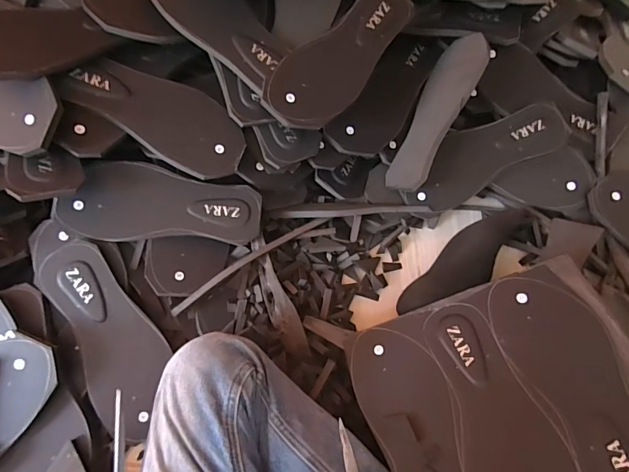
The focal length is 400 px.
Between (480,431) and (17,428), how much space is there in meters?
0.497

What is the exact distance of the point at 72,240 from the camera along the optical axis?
499mm

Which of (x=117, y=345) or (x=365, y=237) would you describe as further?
(x=365, y=237)

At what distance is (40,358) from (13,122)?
265mm

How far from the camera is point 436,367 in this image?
1.494 ft

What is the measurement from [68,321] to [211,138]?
0.283 metres

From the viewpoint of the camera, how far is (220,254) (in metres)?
0.548

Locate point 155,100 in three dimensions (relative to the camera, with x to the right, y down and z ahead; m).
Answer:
(-0.197, -0.168, 0.498)

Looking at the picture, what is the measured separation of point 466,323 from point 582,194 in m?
0.284

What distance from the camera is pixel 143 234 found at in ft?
1.707

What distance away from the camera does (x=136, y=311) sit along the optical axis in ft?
1.633

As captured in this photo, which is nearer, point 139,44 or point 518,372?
point 518,372

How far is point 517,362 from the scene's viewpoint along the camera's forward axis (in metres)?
0.433

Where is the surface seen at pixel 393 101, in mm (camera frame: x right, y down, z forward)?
(118, -202, 600)

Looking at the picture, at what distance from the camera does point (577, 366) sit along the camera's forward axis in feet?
1.356

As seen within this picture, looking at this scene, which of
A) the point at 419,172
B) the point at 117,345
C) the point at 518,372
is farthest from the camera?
the point at 419,172

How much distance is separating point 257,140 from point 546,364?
0.434 meters

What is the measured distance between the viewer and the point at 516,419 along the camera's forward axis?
409mm

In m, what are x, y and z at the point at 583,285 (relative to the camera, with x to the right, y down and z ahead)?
(0.296, 0.055, 0.442)

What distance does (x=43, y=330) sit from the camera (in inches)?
18.62

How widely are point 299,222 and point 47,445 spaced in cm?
40.4

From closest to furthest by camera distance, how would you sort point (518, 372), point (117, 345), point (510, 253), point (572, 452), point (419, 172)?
point (572, 452)
point (518, 372)
point (117, 345)
point (419, 172)
point (510, 253)

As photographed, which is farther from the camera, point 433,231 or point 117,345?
point 433,231
